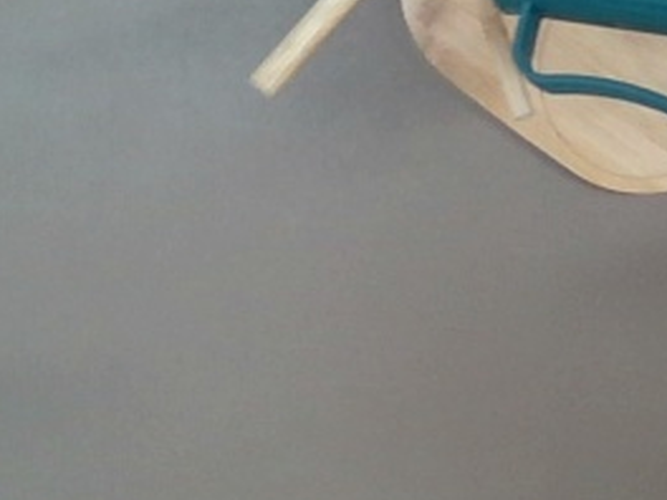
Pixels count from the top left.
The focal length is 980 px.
**Question:** I'd like the distance from the camera to the spot at pixel <140, 273>.
**Answer:** 612 mm

**Question:** In the actual world, the spot at pixel <473, 362> is how far from the spot at pixel <140, 273>?
**Answer:** 207 mm

**Question:** So how far away from us is the spot at pixel <443, 450> in this picture?
**Answer:** 601 mm

**Question:** What's the depth of the spot at pixel <375, 405> in this frame?
**Answer:** 603 mm

**Question:** Distance between the spot at pixel <248, 286> and the spot at pixel <375, 405> please
**Answer:** 105 mm

